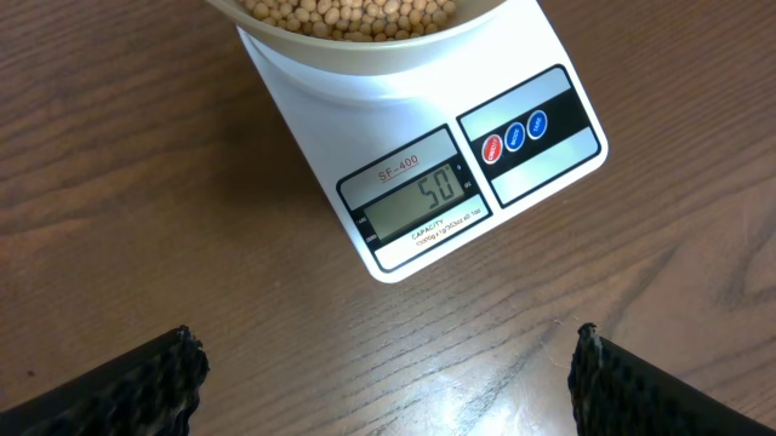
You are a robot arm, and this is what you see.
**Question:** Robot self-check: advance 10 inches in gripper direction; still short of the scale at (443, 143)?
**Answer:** Nope.

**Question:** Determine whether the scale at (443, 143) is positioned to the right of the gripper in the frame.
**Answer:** Yep.

